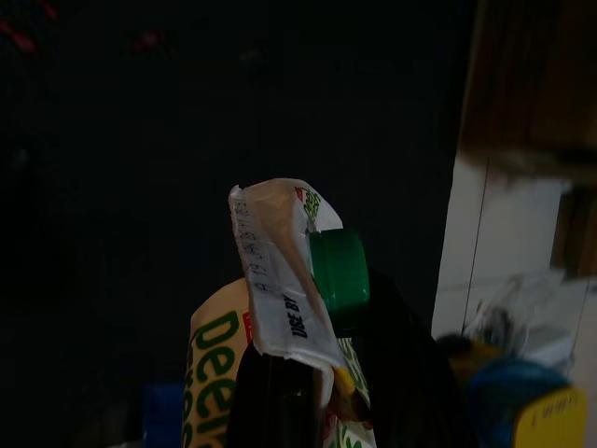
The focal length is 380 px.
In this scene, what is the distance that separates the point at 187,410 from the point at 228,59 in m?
0.552

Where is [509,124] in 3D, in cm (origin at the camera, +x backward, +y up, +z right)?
(-73.4, 18.2, 40.4)

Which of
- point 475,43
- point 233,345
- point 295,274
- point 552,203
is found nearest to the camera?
point 295,274

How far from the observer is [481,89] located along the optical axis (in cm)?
78.1

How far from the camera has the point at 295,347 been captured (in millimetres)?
63

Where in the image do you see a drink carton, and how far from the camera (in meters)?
[275, 281], 0.074 meters

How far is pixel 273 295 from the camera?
70 mm

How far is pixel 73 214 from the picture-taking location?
530mm

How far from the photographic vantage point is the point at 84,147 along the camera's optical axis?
0.517 m

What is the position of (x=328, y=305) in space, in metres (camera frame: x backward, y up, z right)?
(-0.081, -0.019, 0.005)

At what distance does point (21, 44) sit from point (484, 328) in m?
1.111

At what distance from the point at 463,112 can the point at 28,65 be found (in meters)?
0.785

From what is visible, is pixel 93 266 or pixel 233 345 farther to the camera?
pixel 93 266

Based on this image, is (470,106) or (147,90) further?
(470,106)

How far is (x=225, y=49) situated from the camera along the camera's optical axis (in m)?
0.567

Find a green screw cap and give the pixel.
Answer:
(335, 271)

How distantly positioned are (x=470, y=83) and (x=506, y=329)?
666 millimetres

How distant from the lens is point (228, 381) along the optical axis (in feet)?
0.366

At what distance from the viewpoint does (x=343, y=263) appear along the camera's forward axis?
0.281 feet
